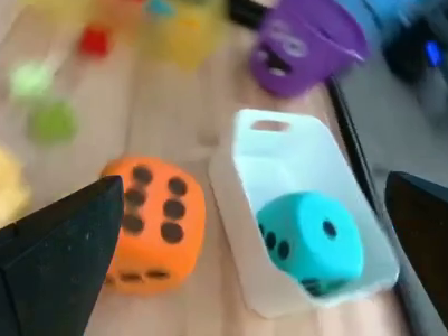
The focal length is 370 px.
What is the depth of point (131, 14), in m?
0.424
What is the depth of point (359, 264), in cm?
32.2
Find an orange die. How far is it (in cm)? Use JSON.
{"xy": [154, 225], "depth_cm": 24.5}
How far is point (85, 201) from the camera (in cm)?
8.6
